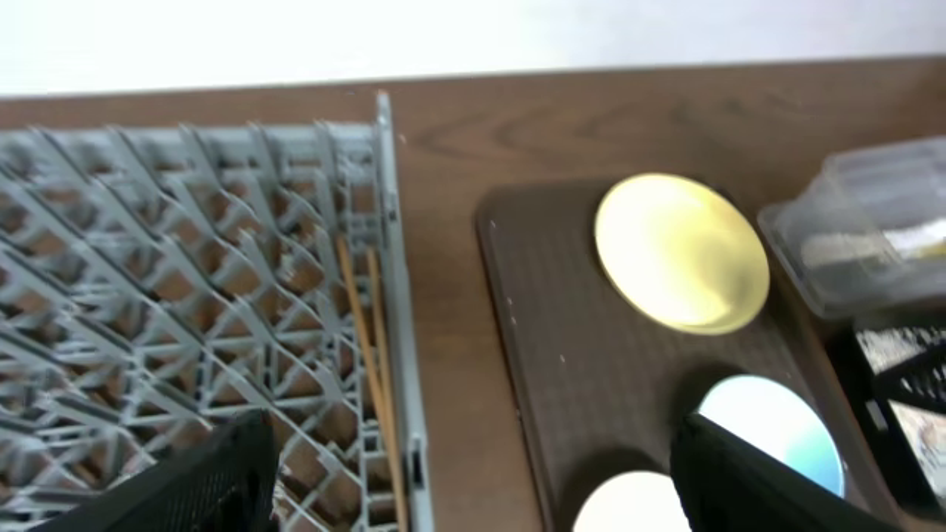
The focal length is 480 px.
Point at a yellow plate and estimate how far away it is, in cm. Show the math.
Position in the image: (682, 253)
Edges: (605, 196), (757, 310)
Apparent span = sqrt((757 - 605)**2 + (310 - 196)**2) = 190 px
Actual span ~ 18.7 cm
Depth = focal length * actual span / apparent span = 480 * 18.7 / 190 = 47.2 cm
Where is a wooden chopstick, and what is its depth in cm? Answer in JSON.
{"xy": [373, 256], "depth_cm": 44.4}
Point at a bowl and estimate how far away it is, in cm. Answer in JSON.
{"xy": [750, 405], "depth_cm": 40.7}
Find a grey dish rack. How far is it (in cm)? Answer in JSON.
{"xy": [179, 325], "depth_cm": 38.0}
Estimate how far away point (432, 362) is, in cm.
41.7
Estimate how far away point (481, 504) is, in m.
0.369
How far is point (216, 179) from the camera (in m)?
0.450
